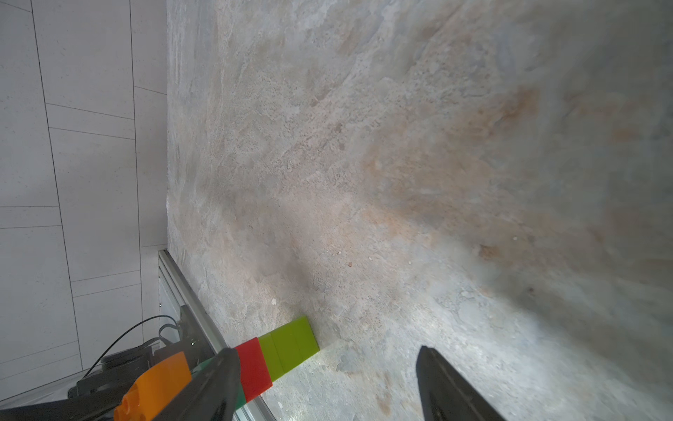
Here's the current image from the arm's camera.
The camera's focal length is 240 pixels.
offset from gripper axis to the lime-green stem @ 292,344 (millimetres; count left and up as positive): 30, -90
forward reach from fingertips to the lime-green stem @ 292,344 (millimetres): 75
